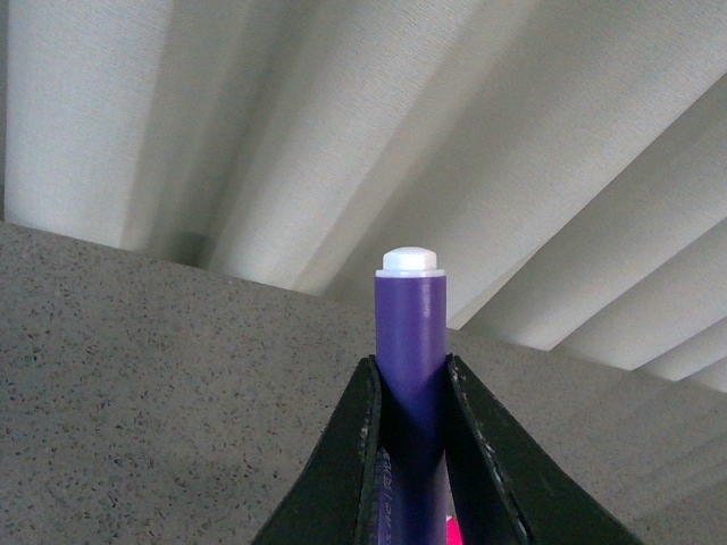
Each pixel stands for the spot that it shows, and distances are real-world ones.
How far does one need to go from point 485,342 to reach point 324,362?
0.21 m

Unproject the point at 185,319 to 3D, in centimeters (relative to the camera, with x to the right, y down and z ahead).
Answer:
(-11.8, 2.7, 30.1)

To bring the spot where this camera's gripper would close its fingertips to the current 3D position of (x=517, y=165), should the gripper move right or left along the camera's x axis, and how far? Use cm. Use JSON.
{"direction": "right", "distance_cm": 10.6}

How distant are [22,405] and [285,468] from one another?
137 mm

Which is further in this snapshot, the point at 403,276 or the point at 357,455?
the point at 403,276

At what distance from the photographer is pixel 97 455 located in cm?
21.8

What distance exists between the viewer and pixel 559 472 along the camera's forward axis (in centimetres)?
6.6

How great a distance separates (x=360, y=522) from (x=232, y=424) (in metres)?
0.23

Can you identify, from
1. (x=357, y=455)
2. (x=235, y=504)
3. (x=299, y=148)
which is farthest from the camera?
(x=299, y=148)

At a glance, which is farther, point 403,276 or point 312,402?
point 312,402

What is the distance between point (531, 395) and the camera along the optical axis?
448 millimetres

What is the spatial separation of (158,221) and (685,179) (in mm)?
430

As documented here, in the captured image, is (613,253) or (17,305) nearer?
(17,305)

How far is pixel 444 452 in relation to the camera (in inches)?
3.44

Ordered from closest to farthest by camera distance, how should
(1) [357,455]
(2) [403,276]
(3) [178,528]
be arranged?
(1) [357,455] → (2) [403,276] → (3) [178,528]

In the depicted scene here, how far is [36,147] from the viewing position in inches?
10.28

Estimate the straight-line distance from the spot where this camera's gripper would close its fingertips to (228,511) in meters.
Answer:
0.18

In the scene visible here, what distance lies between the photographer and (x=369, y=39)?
0.25 m

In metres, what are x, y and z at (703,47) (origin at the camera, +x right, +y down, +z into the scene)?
(0.206, -0.140, 0.272)

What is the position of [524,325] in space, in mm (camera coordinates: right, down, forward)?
(180, 52, 505)

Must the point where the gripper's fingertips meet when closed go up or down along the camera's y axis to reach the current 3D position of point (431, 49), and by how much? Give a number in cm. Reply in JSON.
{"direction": "up", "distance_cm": 14.5}

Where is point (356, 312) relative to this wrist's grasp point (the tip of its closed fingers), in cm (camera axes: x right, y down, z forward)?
(-1.5, 0.8, 29.8)

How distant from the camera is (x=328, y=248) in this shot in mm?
353

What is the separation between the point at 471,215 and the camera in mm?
370

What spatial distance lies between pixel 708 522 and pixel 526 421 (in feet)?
0.74

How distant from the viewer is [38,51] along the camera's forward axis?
226 millimetres

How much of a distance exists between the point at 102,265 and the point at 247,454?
0.16 m
